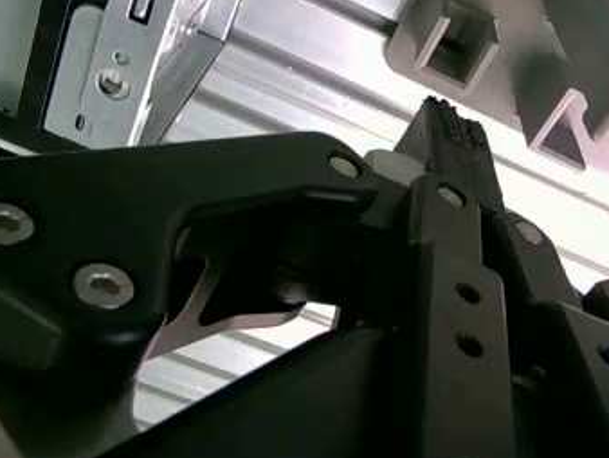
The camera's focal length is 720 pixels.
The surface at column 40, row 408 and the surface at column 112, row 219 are 0.02 m apart.
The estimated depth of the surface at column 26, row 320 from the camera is 0.07 m.
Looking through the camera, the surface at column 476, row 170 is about 0.14 m away.
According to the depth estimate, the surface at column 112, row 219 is 0.09 m from the camera.
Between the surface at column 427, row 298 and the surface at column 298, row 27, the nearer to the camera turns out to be the surface at column 427, row 298.
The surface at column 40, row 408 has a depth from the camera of 0.08 m.
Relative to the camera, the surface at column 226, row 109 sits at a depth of 0.40 m.
